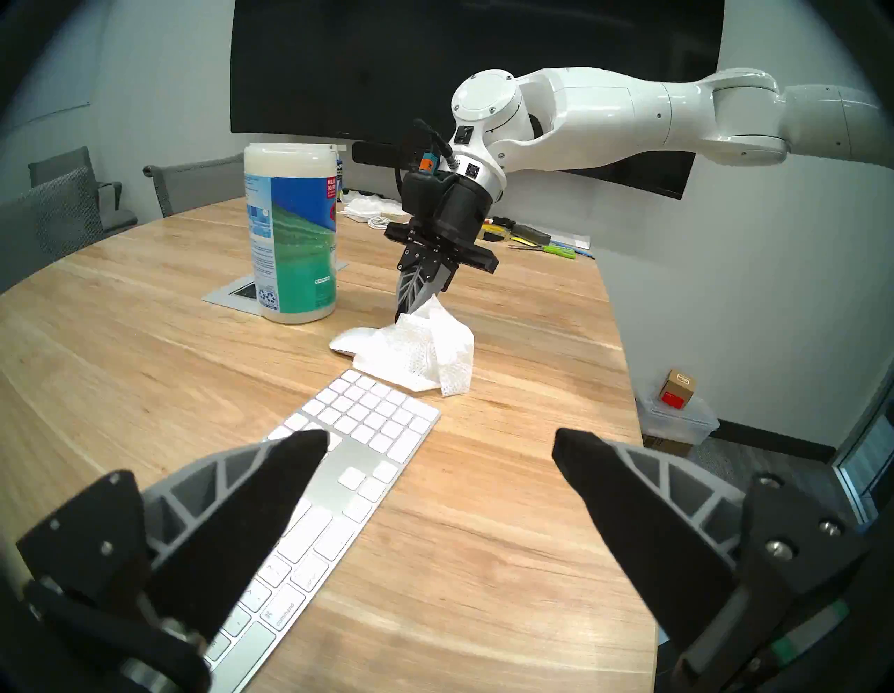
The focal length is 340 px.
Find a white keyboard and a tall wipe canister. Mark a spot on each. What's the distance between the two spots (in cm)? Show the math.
White keyboard: at (368, 420), depth ≈ 31.0 cm
Tall wipe canister: at (294, 232), depth ≈ 37.7 cm
Offset in the image plane ≈ 22.4 cm
Depth offset = 37.7 − 31.0 = 6.7 cm
Straight-line distance = √(offset in the image plane² + depth offset²) = √(22.4² + 6.7²) = 23.4 cm
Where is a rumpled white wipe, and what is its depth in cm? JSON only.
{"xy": [425, 352], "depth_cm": 36.2}
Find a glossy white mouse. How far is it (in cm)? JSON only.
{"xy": [351, 340], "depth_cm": 40.2}
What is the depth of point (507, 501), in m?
0.265
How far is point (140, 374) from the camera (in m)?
0.317
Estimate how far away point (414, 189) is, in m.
0.315
